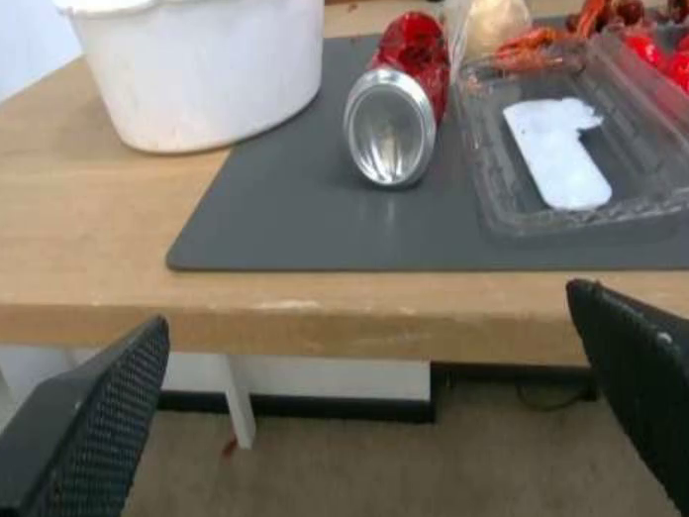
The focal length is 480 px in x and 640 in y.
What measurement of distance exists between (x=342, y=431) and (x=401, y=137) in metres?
0.938

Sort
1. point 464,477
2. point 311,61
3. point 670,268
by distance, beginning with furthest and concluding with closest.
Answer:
1. point 464,477
2. point 311,61
3. point 670,268

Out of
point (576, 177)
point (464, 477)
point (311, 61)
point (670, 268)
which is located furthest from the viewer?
point (464, 477)

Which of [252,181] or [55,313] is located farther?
[252,181]

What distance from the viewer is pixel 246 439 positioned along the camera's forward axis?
3.737ft

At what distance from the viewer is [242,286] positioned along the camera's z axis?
25.3 cm

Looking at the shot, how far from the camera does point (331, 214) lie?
0.963ft

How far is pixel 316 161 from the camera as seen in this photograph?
0.350 m

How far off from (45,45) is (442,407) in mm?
1042

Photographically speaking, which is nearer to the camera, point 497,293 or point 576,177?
point 497,293

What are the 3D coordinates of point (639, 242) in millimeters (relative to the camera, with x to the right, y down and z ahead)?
(143, -6, 241)

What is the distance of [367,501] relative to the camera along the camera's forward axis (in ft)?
3.308

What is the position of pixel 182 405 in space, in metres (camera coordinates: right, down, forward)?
(-0.426, 0.292, 1.253)

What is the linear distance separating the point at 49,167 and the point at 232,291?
0.857 feet

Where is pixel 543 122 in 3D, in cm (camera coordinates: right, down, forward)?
(13.7, -7.0, 34.0)

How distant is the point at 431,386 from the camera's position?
3.713ft

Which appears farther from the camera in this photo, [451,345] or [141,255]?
[141,255]

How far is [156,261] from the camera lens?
0.914ft

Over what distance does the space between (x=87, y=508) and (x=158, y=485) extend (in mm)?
1146

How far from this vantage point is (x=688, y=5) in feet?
1.461

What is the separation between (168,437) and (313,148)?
3.337 ft

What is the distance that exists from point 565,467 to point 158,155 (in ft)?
3.203

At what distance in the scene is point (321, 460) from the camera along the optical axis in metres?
1.097
